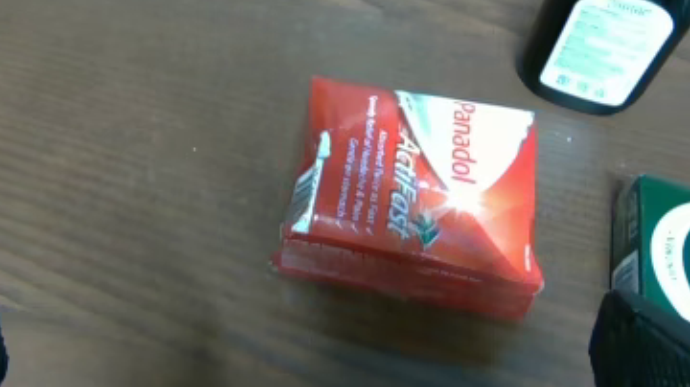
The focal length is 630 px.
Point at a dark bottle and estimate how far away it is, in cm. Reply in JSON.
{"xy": [616, 16], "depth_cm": 23.1}
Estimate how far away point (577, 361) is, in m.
0.206
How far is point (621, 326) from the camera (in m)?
0.089
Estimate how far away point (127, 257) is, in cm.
22.6
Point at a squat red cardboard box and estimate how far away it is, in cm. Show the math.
Position in the image: (407, 227)
Edge pixels: (300, 170), (533, 218)
Size in the image = √((533 − 300)² + (218 − 170)²) = 238 px
Physical size ≈ 7.9 cm
Distance from the camera = focal length × physical size / size in the image = 630 × 7.9 / 238 = 20.9 cm
